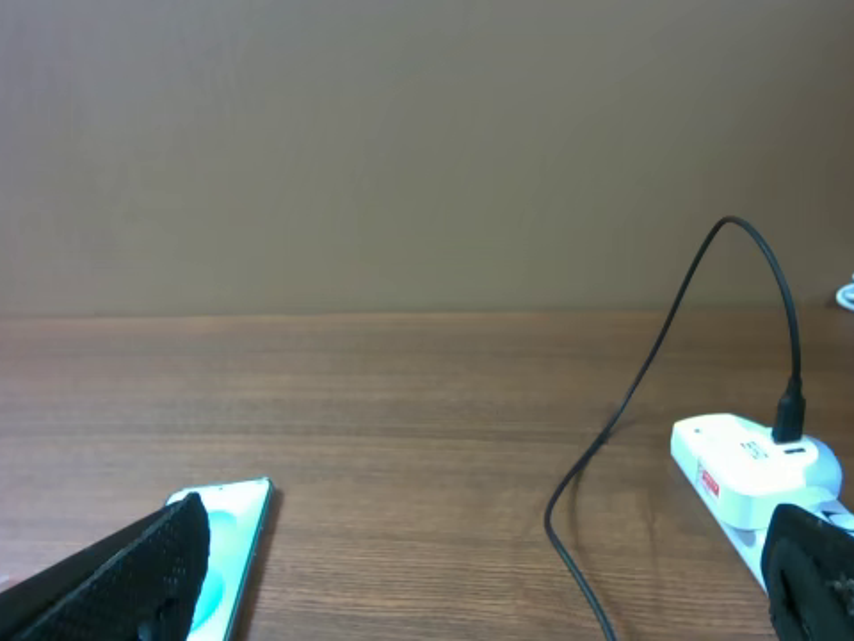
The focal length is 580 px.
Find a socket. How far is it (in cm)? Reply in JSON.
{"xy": [742, 458], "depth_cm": 30.7}
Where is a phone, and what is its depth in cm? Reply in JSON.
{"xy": [237, 533], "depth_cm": 34.0}
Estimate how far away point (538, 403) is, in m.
0.46
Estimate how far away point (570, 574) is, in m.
0.31
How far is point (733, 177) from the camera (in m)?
0.56
